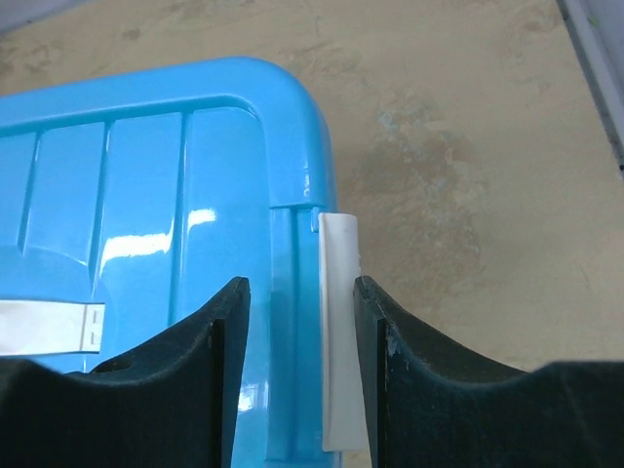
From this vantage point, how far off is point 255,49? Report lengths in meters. approximately 0.412 meters
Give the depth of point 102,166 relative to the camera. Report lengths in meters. approximately 0.192 meters
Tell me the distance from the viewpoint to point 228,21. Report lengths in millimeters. approximately 430 millimeters
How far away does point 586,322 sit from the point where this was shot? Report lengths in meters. approximately 0.285 meters
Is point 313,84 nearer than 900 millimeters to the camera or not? yes
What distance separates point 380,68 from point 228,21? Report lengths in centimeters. approximately 17.3 centimeters
